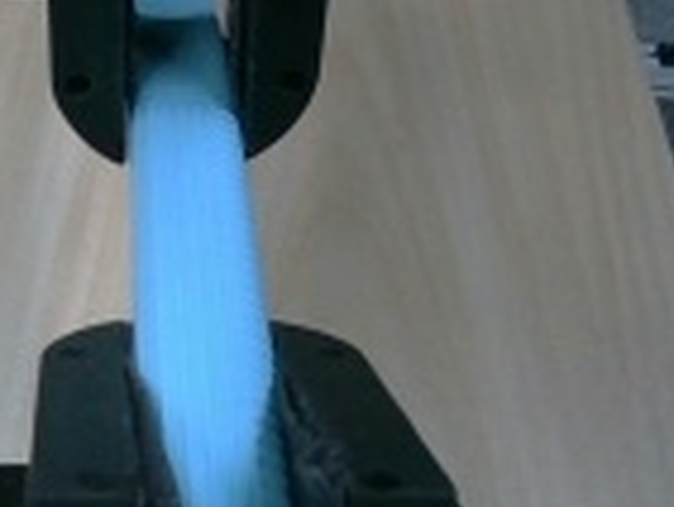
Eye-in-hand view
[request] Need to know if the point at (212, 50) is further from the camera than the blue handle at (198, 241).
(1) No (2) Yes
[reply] (2) Yes
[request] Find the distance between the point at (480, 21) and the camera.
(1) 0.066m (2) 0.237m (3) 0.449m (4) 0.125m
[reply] (2) 0.237m
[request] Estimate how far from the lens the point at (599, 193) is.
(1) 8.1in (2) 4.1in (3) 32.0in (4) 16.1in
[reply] (1) 8.1in
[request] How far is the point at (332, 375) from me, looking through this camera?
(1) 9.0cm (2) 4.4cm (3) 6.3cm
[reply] (1) 9.0cm
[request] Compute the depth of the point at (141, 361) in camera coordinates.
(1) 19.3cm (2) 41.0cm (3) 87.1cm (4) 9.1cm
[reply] (4) 9.1cm
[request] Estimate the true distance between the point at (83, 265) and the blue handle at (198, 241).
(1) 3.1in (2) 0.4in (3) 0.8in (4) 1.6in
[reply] (1) 3.1in
